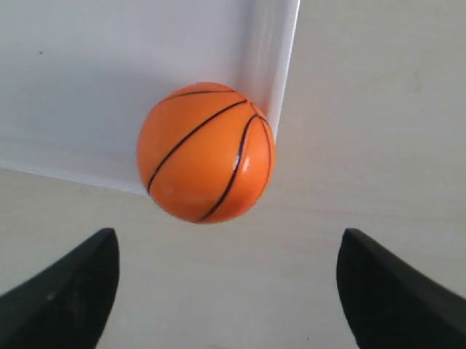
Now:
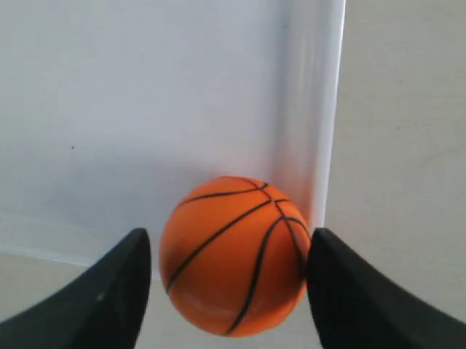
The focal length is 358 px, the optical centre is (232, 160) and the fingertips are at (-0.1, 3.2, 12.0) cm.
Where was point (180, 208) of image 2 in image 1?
[160, 106]
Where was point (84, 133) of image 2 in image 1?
[53, 39]
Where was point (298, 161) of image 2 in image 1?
[261, 74]
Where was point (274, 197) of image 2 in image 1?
[247, 99]
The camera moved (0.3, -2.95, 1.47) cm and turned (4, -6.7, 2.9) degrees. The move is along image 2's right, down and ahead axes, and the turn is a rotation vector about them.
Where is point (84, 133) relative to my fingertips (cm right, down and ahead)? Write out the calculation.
In image 1: (53, 39)
Lens distortion: small
Corrected for the turn = (53, 39) rotated by (-4, 6.7, -2.9) degrees = (101, 79)
Shift in y = 79 - 133 = -54 px
Pixels from centre = 79 - 160 = -81 px
Depth = (focal length · move down - pixels from centre · move ahead) / shift = (358 · (-2.95) - (-81) · 1.47) / (-54) = (-1056.1 - (-119.07)) / (-54) = -937.03 / (-54) = 17.4 cm
Right of the camera = (x - centre x) · depth / focal length = (84 - 232) · 17.4 / 358 = -7.2 cm
Down from the camera = (y - centre y) · depth / focal length = (133 - 160) · 17.4 / 358 = -1.3 cm
From the fingertips = (right, down, depth) - fingertips = (-7.2, -1.3, 17.4) - (-0.1, 3.2, 12.0) = (-7.1, -4.5, 5.4) cm
Between the fingers? no
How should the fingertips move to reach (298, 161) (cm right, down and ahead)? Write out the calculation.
In image 1: (261, 74)
Lens distortion: small
Corrected for the turn = (261, 74) rotated by (-4, 6.7, -2.9) degrees = (299, 97)
Shift in y = 97 - 161 = -64 px
Pixels from centre = 97 - 160 = -63 px
Depth = (focal length · move down - pixels from centre · move ahead) / shift = (358 · (-2.95) - (-63) · 1.47) / (-64) = (-1056.1 - (-92.61)) / (-64) = -963.49 / (-64) = 15.1 cm
Right of the camera = (x - centre x) · depth / focal length = (298 - 232) · 15.1 / 358 = 2.8 cm
Down from the camera = (y - centre y) · depth / focal length = (161 - 160) · 15.1 / 358 = 0.0 cm
From the fingertips = (right, down, depth) - fingertips = (2.8, 0.0, 15.1) - (-0.1, 3.2, 12.0) = (2.9, -3.2, 3.1) cm
Between the fingers? no
